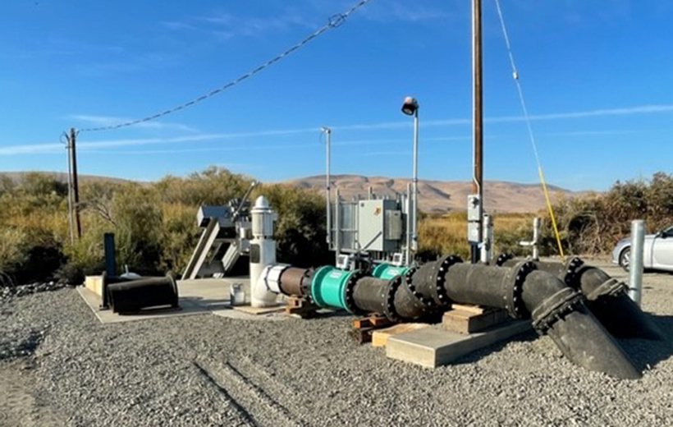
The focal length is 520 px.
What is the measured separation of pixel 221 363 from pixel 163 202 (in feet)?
45.3

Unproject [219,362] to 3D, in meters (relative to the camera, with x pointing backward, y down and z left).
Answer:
(-5.28, 1.51, 1.18)

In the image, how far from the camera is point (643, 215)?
64.0ft

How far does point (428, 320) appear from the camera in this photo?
613 centimetres

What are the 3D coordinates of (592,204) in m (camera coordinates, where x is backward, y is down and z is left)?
(-19.92, -0.36, -9.76)

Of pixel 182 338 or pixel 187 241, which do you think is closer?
pixel 182 338

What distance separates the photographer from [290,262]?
15562 mm

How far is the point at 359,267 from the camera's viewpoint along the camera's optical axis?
37.0 feet

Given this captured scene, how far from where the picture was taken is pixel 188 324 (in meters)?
7.14

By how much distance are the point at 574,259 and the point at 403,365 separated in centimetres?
272

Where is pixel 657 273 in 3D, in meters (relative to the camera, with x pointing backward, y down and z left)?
(-13.12, 1.52, -8.08)

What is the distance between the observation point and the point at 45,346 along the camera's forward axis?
6.16m

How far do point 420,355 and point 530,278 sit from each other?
128cm

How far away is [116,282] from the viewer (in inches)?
338

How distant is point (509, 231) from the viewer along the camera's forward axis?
20391 millimetres

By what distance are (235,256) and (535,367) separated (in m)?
8.16

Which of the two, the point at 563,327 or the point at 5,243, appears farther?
the point at 5,243

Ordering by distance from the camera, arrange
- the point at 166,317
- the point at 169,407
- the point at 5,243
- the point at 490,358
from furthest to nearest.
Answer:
1. the point at 5,243
2. the point at 166,317
3. the point at 490,358
4. the point at 169,407

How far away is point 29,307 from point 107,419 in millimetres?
6070

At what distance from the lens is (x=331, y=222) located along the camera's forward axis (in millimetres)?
13992

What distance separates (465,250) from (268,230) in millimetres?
11192

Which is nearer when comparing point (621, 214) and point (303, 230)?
point (303, 230)

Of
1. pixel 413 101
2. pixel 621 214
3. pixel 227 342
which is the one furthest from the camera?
pixel 621 214
